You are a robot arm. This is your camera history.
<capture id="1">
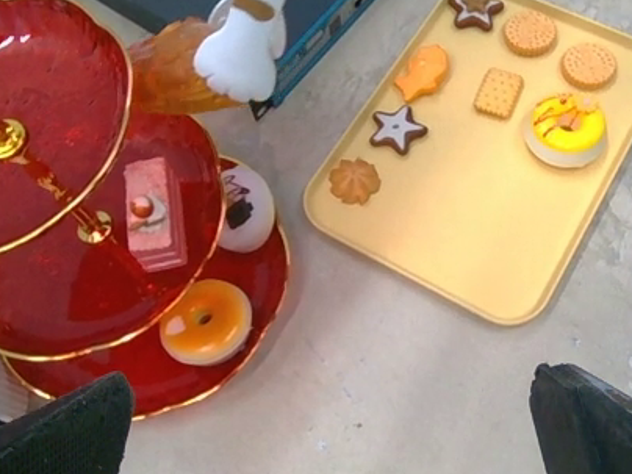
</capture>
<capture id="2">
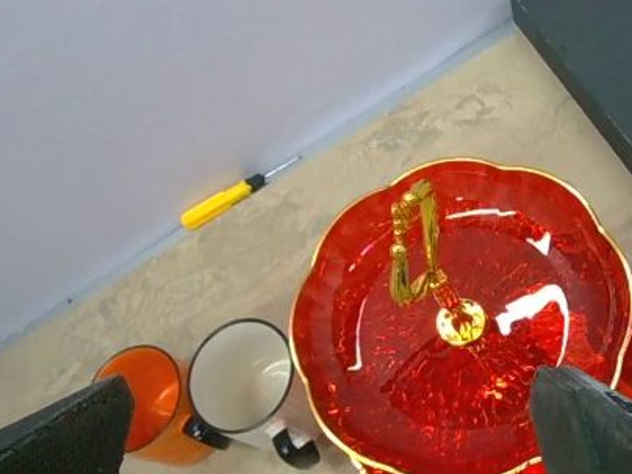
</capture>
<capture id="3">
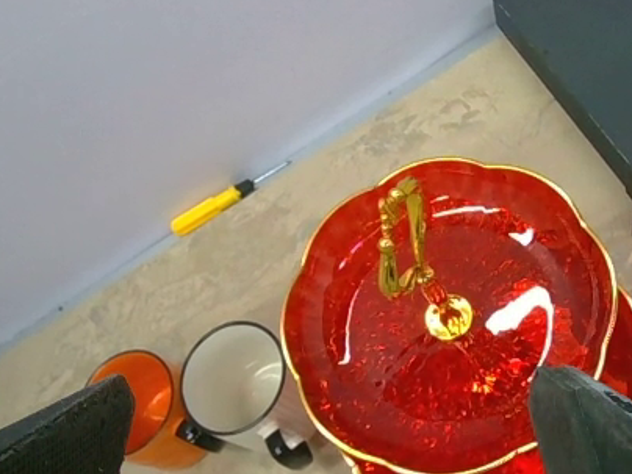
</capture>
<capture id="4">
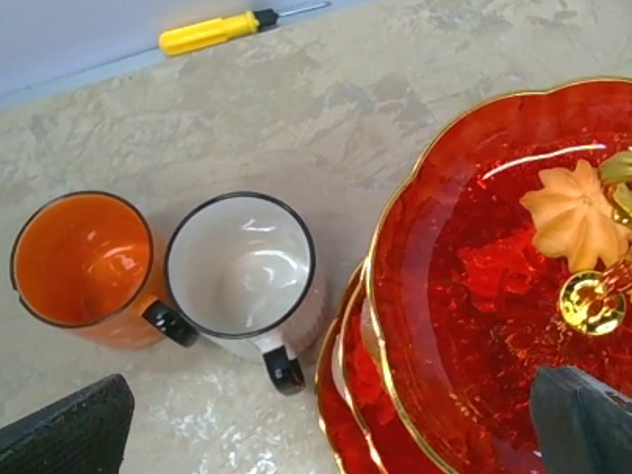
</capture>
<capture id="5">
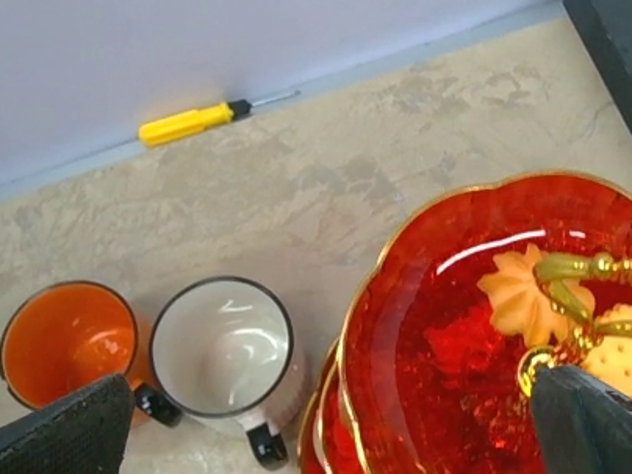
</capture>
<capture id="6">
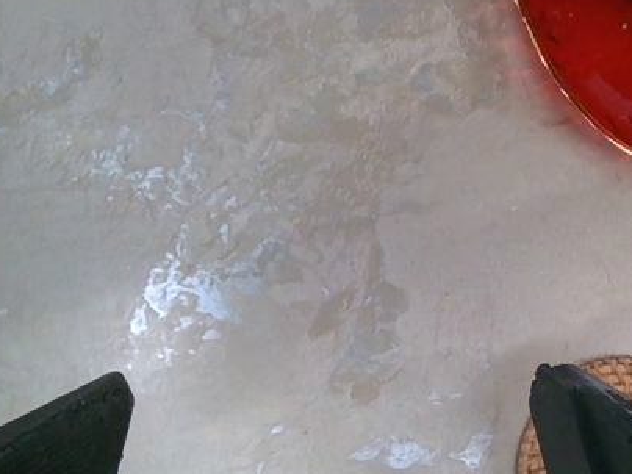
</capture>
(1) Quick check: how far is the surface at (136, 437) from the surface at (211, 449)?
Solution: 34 millimeters
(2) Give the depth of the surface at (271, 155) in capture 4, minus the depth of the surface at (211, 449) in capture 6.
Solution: 217 millimeters
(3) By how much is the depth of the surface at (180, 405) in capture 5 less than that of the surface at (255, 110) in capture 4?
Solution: 137 millimeters
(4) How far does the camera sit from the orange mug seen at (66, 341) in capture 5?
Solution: 473 millimeters
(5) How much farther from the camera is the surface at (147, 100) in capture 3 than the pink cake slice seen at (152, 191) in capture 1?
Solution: 197 millimeters
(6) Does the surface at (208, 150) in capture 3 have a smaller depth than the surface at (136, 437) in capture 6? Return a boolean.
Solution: False
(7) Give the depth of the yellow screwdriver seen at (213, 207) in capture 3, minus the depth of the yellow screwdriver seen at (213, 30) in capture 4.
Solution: 149 millimeters
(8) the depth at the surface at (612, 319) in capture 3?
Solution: 276 millimeters
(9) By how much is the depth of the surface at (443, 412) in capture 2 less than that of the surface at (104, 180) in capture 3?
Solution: 374 millimeters
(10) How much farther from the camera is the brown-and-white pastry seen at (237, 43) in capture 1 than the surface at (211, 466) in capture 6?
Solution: 56 millimeters
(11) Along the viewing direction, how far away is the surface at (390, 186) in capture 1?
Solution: 576 millimeters
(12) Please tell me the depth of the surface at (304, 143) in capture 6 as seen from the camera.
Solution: 315 millimeters
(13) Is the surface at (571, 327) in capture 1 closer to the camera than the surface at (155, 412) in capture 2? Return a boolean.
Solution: True
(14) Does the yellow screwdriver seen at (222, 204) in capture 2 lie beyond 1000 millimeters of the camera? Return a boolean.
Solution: False
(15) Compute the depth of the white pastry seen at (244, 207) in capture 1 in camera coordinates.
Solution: 524 millimeters
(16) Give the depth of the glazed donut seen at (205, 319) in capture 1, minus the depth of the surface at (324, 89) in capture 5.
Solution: -92 millimeters
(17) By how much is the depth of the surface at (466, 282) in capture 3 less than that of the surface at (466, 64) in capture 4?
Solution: 205 millimeters
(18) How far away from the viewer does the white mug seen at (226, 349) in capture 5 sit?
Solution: 506 millimeters
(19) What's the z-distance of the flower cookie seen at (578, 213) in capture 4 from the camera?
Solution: 233 millimeters
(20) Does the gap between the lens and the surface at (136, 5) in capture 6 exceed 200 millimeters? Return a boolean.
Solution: True
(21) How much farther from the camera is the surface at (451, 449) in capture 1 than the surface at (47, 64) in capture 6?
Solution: 172 millimeters
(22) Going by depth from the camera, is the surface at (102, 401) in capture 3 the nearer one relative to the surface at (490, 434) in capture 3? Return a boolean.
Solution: True
